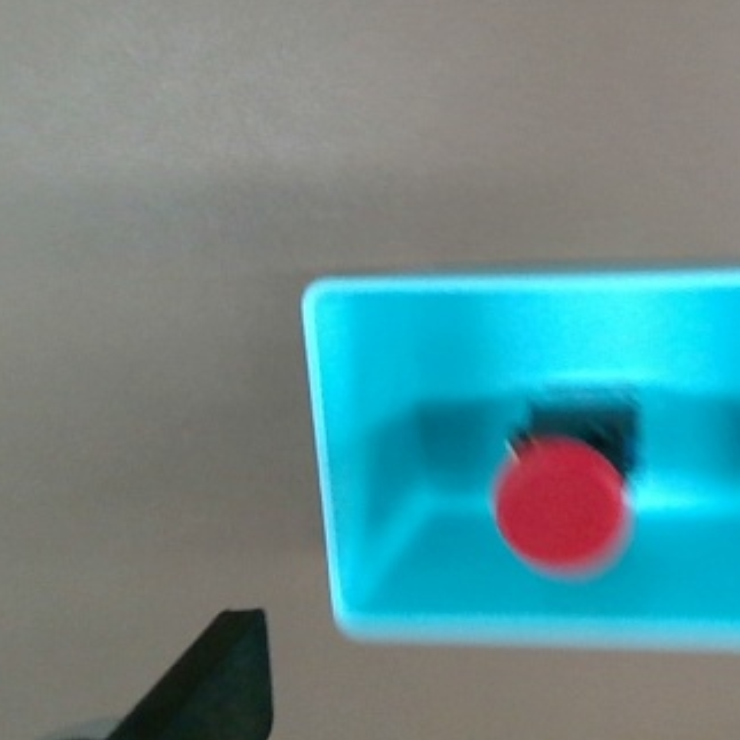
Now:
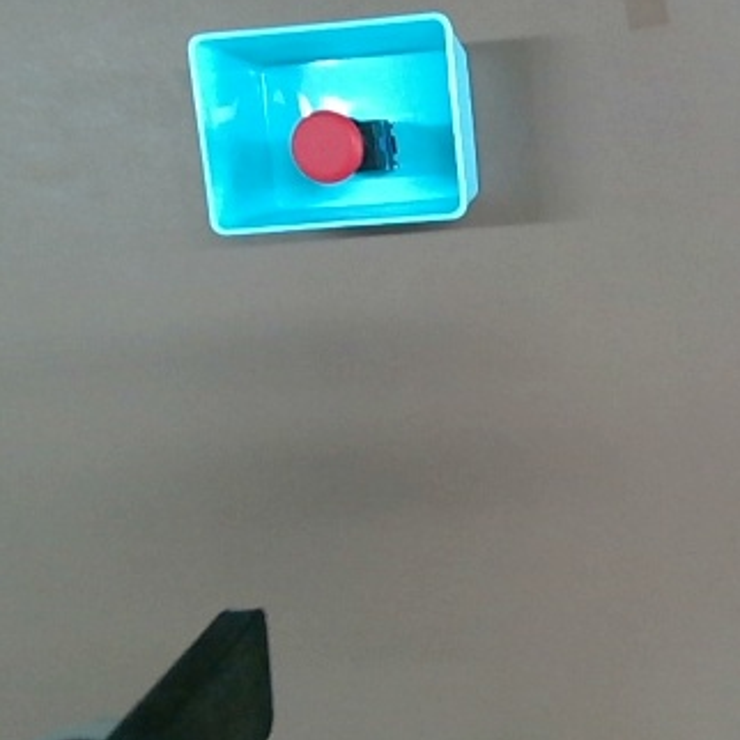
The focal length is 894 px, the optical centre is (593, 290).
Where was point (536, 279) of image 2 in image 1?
out of view
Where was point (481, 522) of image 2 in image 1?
out of view
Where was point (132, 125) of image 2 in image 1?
[191, 360]
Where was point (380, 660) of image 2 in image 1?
out of view
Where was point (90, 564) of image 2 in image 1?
out of view
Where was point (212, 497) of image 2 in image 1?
out of view
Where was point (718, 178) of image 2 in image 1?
out of view
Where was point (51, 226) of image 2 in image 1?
[63, 506]
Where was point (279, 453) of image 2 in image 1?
out of view
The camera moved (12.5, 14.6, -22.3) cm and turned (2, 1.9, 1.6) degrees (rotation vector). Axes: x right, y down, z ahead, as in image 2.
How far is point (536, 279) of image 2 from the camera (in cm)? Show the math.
Match in image 1: out of view, so can't triangulate
Estimated depth ≈ 55.2 cm
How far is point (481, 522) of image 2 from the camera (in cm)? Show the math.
Match in image 1: out of view, so can't triangulate
Estimated depth ≈ 57.6 cm
